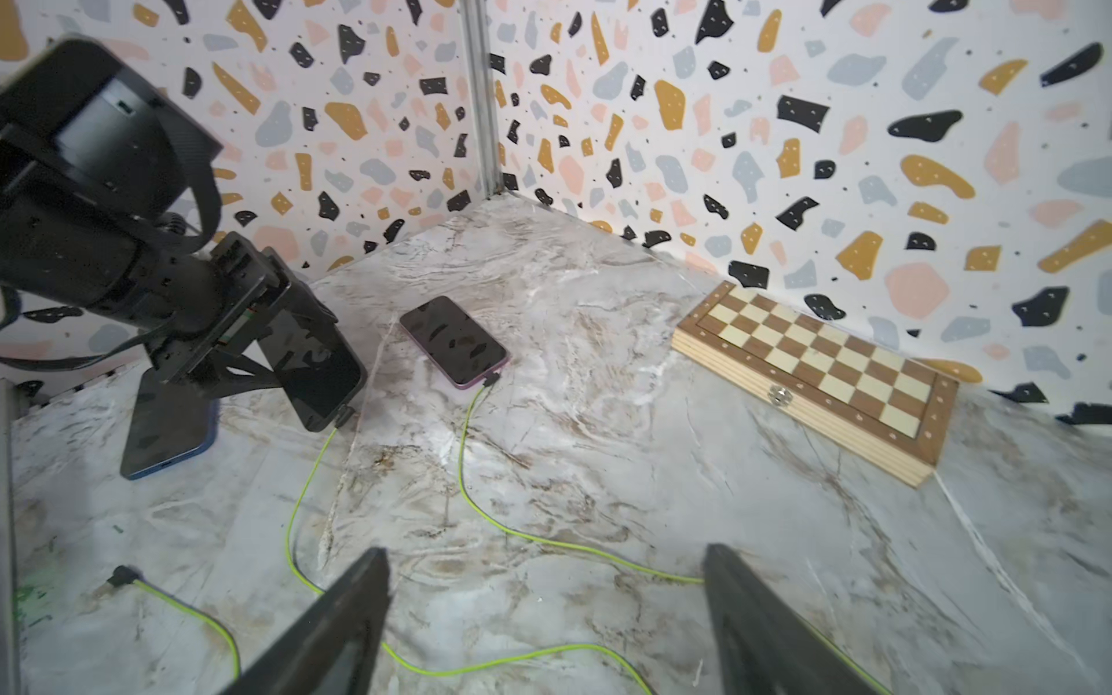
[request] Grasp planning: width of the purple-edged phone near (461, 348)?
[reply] Around 0.067 meters.
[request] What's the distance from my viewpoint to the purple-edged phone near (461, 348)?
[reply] Around 0.454 meters.
